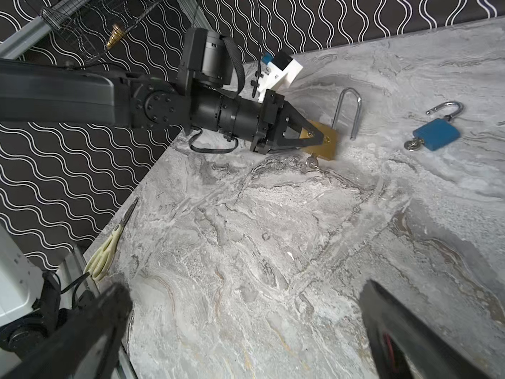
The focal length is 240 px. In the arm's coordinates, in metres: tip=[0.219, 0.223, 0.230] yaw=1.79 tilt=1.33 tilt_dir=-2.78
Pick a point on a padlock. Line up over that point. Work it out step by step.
Padlock: pixel (438, 133)
Where the gripper would land: (358, 376)
Offset right in the picture: about 0.180 m
Offset up in the picture: about 0.212 m
Picture right, in the arm's axes = (cos(yaw), sin(yaw)) = (cos(1.79), sin(1.79)) = (-0.217, 0.976)
Picture up, in the arm's axes = (-sin(yaw), cos(yaw)) = (-0.976, -0.217)
Move = offset right * picture right + offset up * picture up = 0.180 * (-0.217, 0.976) + 0.212 * (-0.976, -0.217) = (-0.246, 0.130) m
Goal = tip + move = (0.219, 0.223) + (-0.246, 0.130) = (-0.027, 0.353) m
Distance to move = sqrt((-0.246)^2 + 0.130^2) = 0.278 m
Lined up before the move (within 0.02 m)? 0.278 >= 0.02, so no
